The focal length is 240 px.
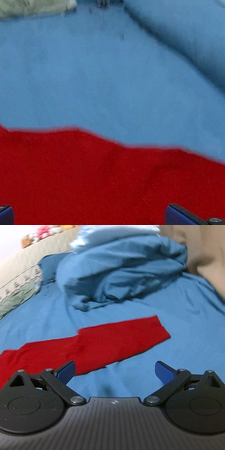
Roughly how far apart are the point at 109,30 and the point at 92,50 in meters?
0.230

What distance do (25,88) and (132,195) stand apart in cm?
29.2

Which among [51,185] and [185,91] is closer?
[51,185]

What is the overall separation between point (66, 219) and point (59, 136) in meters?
0.131

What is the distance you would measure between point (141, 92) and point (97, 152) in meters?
0.172

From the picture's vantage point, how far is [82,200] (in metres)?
0.233

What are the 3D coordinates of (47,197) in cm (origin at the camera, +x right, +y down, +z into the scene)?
(-7.0, 9.0, 23.0)

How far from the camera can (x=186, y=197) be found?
247 millimetres

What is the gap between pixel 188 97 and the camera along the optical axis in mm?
416

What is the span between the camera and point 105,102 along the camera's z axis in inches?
15.44

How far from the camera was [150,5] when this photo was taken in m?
0.706

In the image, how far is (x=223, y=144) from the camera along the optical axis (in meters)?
0.320

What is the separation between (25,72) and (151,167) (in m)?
0.344

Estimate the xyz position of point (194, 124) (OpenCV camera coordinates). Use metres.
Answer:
(0.129, 0.016, 0.352)

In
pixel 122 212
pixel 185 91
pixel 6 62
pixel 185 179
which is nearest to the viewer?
pixel 122 212

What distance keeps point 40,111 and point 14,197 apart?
0.168 m

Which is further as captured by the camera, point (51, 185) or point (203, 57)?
point (203, 57)

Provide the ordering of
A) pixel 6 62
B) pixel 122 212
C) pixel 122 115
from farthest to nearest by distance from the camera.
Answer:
pixel 6 62
pixel 122 115
pixel 122 212

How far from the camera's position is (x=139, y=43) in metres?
0.672

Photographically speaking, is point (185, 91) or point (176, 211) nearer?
point (176, 211)

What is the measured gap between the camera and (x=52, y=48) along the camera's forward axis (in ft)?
1.974

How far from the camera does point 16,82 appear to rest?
438 mm

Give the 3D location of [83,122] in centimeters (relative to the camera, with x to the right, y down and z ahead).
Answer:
(-4.3, 1.5, 34.4)
